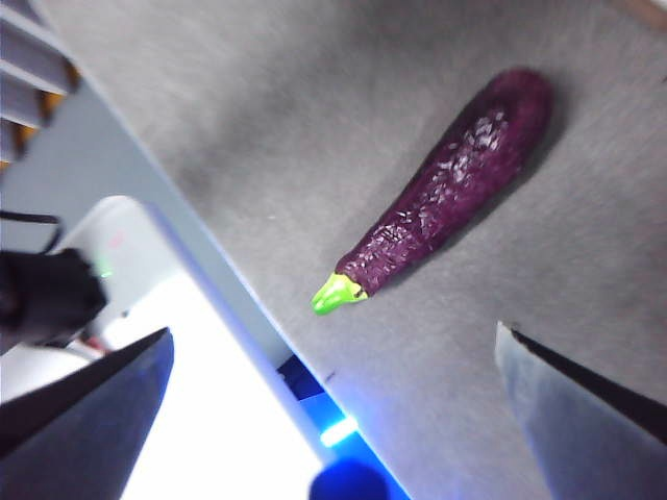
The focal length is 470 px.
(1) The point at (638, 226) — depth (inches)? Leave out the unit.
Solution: 9.5
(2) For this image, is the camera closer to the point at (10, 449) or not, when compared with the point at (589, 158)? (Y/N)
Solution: Y
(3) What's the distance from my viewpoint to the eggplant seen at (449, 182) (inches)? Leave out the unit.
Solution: 9.6
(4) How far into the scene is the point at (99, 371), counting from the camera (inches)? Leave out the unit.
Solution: 3.9
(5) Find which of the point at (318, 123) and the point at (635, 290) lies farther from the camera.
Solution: point at (318, 123)
